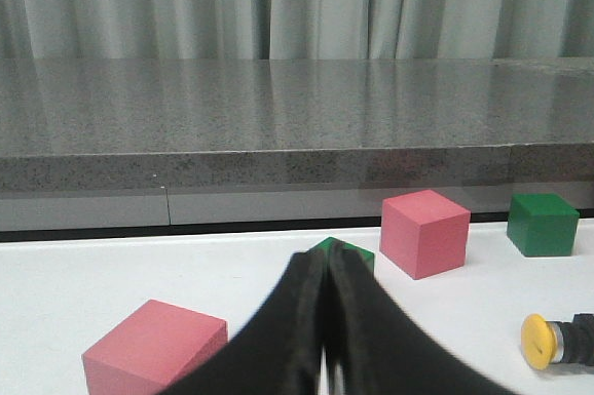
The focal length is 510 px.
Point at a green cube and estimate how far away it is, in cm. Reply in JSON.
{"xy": [542, 228], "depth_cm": 49.6}
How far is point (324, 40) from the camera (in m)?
1.099
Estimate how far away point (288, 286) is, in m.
0.093
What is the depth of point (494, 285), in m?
0.466
